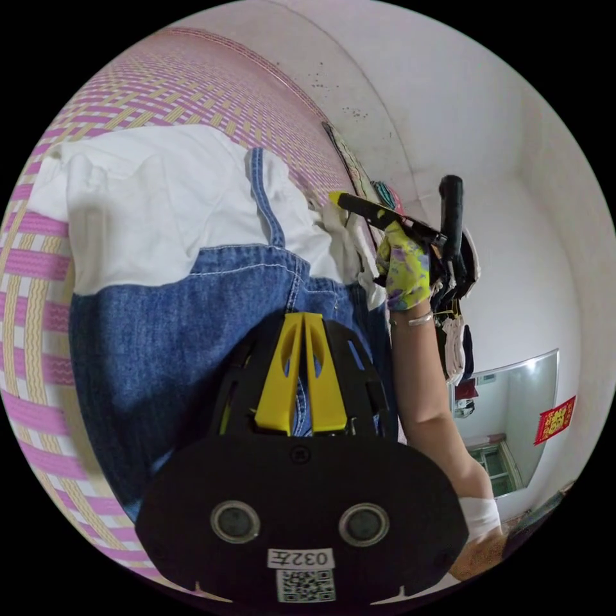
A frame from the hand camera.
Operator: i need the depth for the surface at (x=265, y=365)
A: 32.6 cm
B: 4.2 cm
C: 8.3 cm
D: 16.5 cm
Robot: C
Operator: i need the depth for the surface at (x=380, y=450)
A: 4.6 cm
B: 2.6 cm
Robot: A
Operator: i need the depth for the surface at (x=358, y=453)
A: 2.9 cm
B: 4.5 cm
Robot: B
